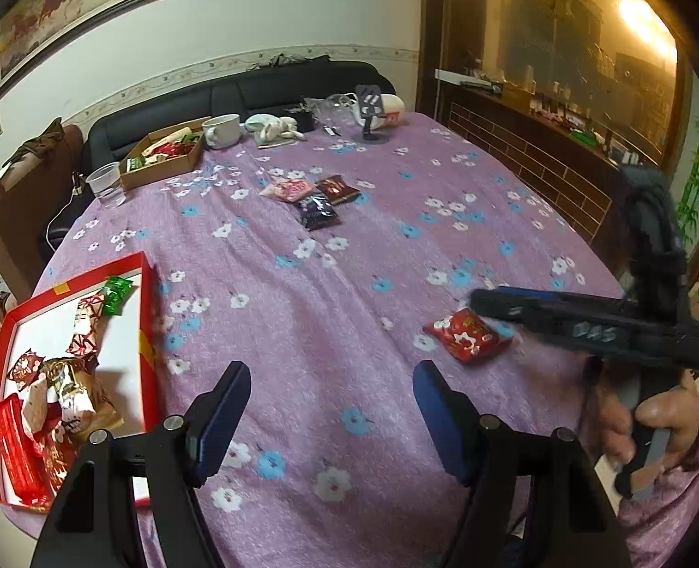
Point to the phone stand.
(x=370, y=111)
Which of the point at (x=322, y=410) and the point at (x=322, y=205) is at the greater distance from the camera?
point at (x=322, y=205)
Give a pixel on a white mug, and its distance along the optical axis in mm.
(x=222, y=129), 498 millimeters
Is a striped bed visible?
No.
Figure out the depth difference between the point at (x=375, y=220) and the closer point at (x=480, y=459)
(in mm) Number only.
287
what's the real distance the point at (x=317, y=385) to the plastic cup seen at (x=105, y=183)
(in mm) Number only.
514
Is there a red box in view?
Yes.
